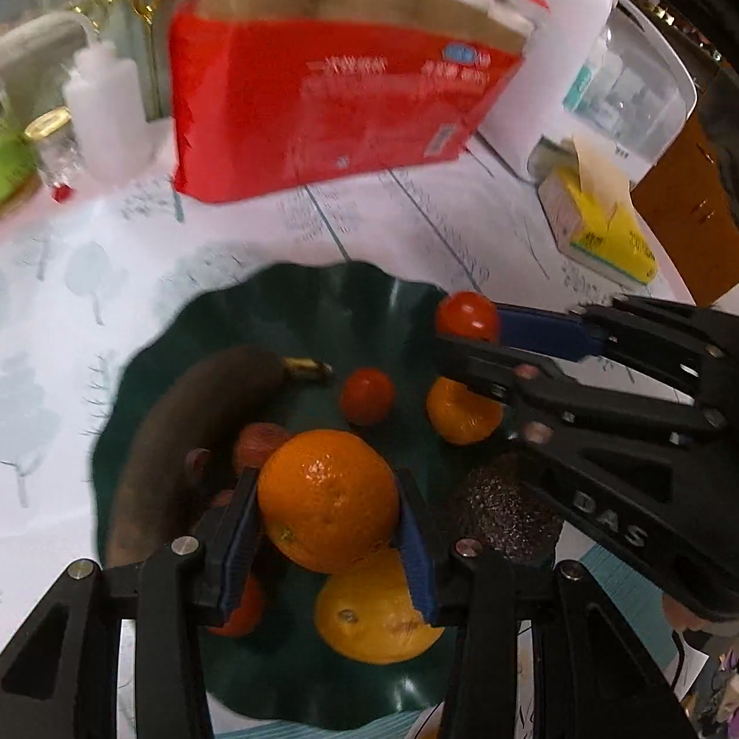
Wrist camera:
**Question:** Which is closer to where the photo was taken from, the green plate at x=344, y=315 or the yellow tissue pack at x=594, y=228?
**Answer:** The green plate is the nearer one.

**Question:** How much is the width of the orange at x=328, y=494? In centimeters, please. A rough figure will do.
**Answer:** About 4cm, judging by the image.

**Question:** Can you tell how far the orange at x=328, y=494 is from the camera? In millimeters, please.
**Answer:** Maybe 89mm.

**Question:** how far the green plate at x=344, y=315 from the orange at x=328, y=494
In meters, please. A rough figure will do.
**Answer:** About 0.13m, straight-line.

